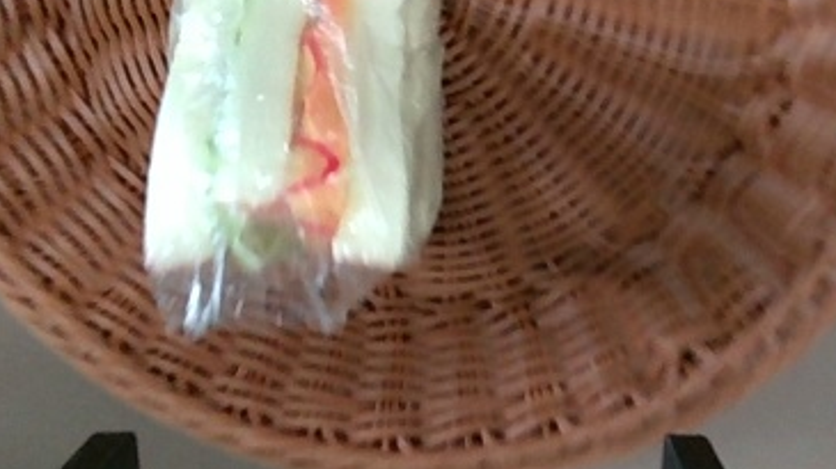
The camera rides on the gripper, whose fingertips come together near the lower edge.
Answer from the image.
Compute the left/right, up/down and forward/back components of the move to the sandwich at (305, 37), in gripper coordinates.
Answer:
0.021 meters left; 0.075 meters up; 0.024 meters forward
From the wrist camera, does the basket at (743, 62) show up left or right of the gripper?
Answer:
right
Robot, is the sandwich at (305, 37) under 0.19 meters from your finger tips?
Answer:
yes
